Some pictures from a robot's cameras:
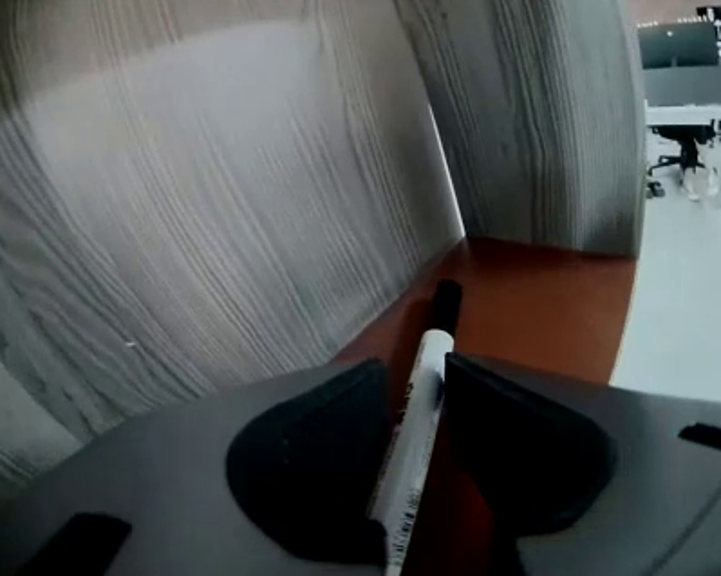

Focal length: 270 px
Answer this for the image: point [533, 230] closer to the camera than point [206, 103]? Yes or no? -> no
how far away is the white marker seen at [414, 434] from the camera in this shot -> approximately 10.1 centimetres
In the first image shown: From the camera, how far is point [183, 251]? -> approximately 11.3 centimetres
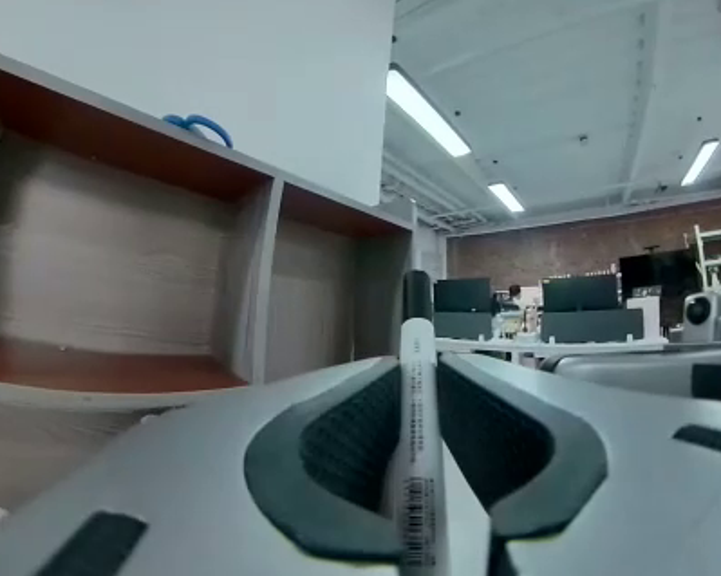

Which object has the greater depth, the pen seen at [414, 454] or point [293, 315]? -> point [293, 315]
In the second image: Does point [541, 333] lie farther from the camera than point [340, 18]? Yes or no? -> yes
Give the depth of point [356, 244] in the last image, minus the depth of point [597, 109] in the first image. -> 44.9 centimetres
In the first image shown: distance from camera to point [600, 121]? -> approximately 8.4 centimetres
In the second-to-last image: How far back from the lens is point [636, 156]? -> approximately 8.0 centimetres
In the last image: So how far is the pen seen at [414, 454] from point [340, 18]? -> approximately 82.0 centimetres
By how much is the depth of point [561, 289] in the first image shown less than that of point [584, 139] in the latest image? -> 191.0 centimetres
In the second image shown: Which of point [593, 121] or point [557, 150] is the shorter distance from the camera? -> point [593, 121]
